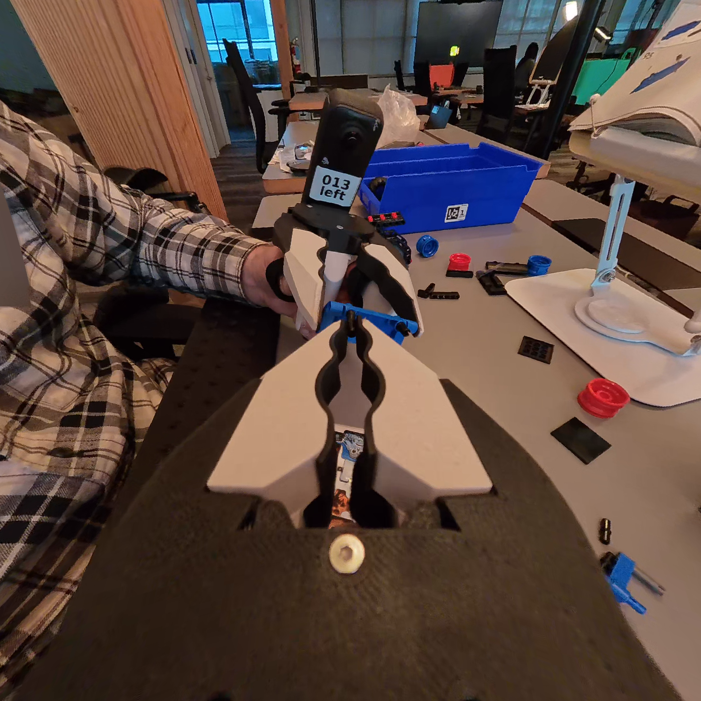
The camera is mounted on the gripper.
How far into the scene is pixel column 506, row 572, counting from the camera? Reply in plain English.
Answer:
The distance between the lens and pixel column 506, row 572 is 0.047 m.
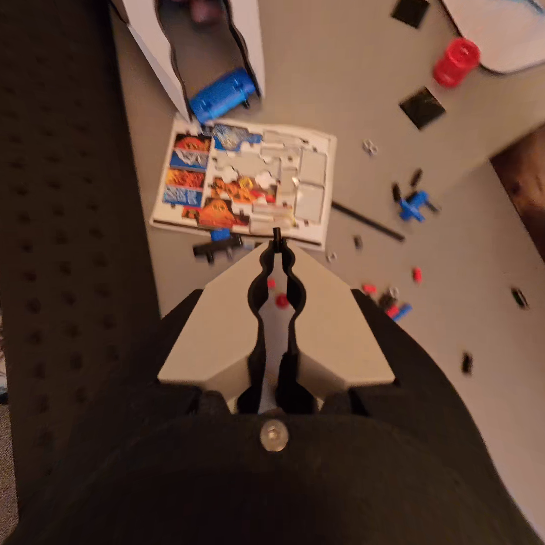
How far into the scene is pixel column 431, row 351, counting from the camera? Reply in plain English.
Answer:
The distance between the lens and pixel column 431, row 351 is 0.196 m.
